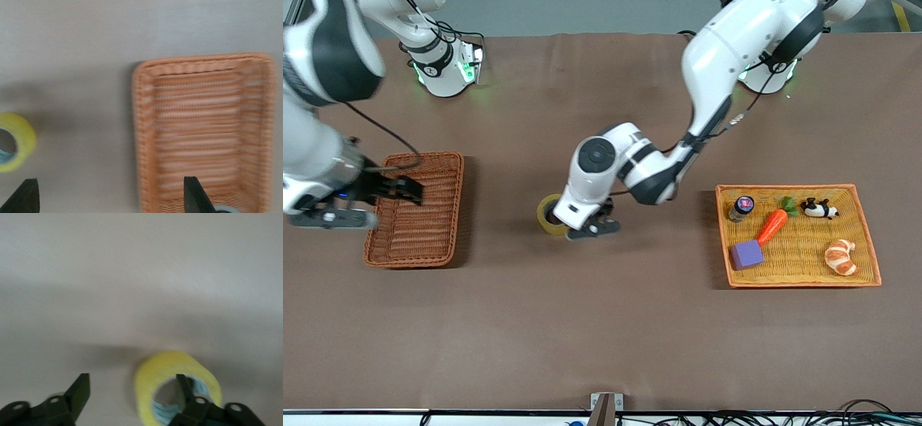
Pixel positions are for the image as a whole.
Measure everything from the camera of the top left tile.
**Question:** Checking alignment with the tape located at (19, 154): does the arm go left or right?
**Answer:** left

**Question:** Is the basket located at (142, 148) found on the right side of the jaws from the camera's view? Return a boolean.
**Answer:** true

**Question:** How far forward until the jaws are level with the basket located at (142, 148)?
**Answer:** 28.6 cm

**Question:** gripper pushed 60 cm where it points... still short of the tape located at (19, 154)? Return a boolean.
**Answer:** false

